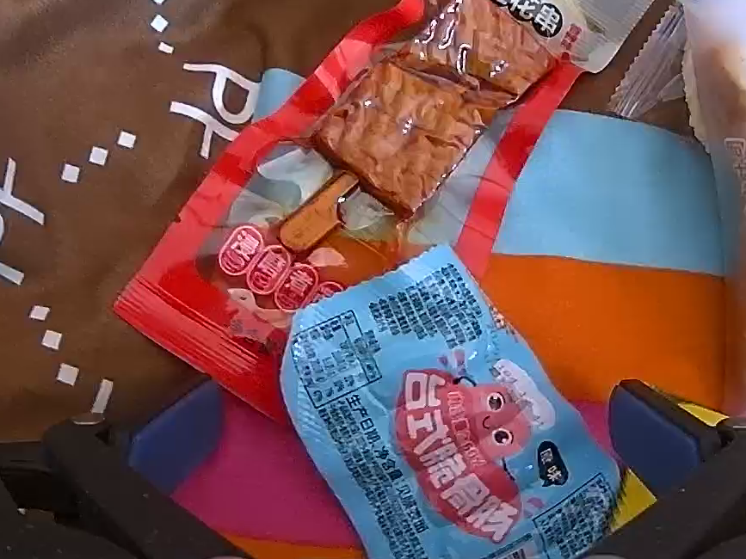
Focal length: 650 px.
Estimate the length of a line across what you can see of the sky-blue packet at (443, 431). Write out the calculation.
True size ≈ 5.9 cm
Endpoints: (336, 499), (542, 369)
Apparent size = sqrt((542 - 336)^2 + (499 - 369)^2) = 244 px
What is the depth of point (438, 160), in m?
0.169
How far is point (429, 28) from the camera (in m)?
0.170
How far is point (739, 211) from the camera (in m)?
0.165
